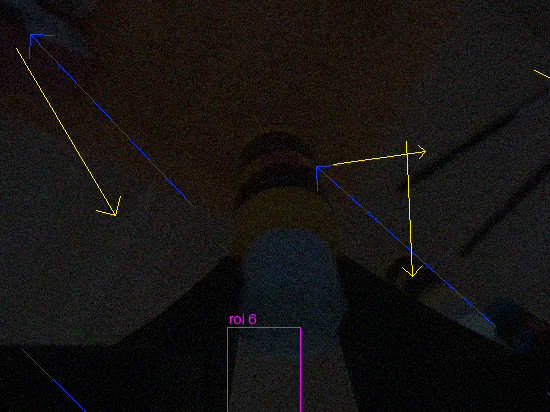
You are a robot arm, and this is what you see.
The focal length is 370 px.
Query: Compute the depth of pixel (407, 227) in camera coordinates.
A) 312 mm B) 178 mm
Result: A)
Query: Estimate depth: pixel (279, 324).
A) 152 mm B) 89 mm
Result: B)
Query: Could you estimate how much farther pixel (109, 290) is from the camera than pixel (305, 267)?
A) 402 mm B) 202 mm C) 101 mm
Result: B)
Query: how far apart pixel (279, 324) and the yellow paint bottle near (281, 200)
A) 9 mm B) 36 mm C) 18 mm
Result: B)
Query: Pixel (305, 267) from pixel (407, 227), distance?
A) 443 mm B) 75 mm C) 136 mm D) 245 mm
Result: D)
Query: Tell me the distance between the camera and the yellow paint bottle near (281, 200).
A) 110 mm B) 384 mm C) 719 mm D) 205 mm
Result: A)
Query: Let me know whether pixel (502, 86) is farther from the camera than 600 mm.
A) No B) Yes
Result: A)
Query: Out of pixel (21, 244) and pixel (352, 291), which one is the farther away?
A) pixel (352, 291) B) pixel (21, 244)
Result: B)
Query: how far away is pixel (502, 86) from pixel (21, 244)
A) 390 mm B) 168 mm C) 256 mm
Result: A)
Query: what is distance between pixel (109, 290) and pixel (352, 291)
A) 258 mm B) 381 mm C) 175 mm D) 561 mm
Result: A)
